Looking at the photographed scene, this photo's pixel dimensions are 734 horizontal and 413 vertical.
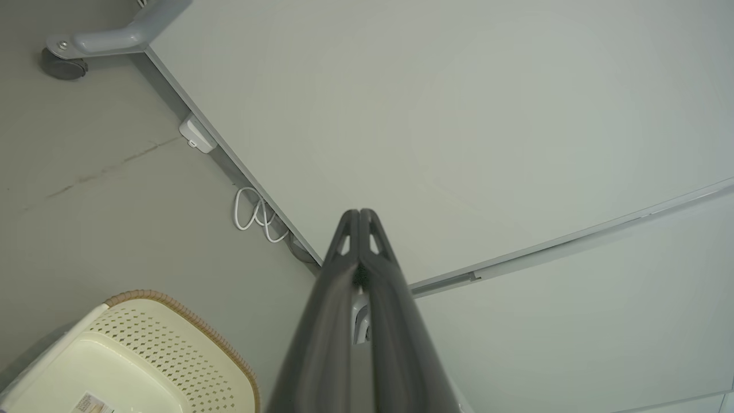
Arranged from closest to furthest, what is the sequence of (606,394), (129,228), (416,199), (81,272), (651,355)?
(81,272) → (129,228) → (416,199) → (651,355) → (606,394)

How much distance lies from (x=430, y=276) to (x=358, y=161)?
456 mm

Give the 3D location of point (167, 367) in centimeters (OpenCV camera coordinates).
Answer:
(-32.6, 27.8, 43.9)

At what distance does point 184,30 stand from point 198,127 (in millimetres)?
224

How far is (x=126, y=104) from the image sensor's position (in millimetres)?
598

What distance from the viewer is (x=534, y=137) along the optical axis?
2.152 ft

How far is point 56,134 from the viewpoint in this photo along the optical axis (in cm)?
45.6

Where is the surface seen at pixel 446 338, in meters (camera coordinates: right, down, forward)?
(0.301, 0.543, 1.065)

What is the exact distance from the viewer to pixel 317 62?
611mm

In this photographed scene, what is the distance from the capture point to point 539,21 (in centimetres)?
54.0

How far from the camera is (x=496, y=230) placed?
0.799m

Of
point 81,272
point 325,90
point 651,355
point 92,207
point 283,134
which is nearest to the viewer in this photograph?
point 81,272

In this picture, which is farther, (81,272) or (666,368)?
(666,368)

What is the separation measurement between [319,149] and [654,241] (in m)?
0.966

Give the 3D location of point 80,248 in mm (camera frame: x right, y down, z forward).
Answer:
(-463, 83, 429)

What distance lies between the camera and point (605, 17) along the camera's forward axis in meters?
0.525

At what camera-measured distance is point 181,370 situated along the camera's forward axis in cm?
44.2

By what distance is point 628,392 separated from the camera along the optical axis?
3.797 ft

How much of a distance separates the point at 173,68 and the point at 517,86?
78.4 cm

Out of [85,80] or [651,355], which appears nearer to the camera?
[85,80]

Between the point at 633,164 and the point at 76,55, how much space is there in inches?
47.68

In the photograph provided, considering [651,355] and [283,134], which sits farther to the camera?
[651,355]

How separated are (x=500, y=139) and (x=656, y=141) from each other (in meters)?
0.368
